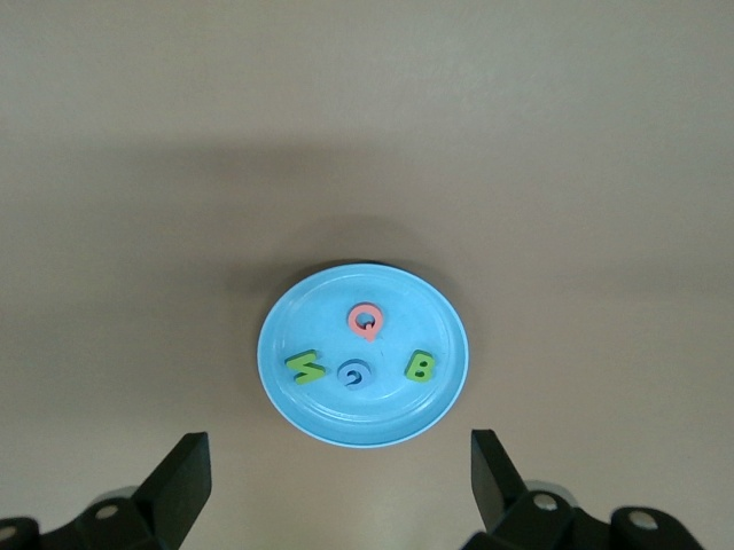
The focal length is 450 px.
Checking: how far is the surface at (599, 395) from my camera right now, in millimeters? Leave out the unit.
458
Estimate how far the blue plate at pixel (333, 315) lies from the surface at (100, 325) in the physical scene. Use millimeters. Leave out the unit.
229
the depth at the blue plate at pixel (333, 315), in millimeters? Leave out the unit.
424
